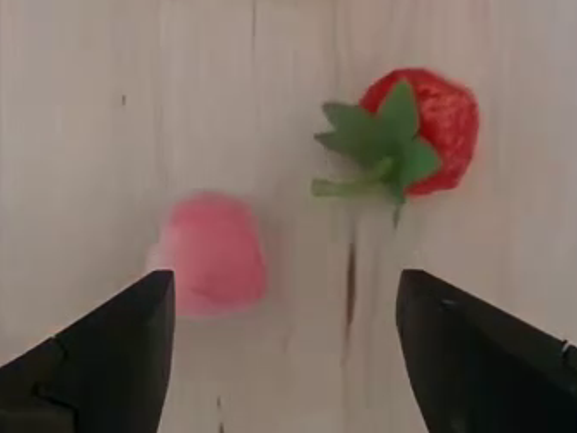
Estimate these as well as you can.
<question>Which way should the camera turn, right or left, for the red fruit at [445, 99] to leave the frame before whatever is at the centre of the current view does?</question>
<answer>left</answer>
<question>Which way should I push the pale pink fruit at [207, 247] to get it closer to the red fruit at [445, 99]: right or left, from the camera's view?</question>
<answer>right</answer>
